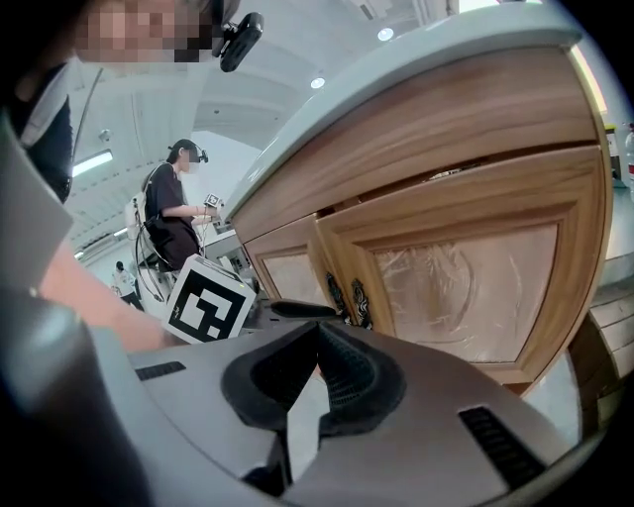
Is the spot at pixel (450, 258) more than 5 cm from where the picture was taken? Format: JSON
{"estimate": true}
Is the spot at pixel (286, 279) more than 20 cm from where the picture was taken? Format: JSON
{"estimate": true}
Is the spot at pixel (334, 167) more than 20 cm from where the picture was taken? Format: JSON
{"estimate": false}
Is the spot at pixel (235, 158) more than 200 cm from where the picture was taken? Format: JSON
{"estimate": true}
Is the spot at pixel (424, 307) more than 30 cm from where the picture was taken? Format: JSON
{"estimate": false}
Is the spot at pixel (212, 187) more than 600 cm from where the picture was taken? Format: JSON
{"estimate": false}
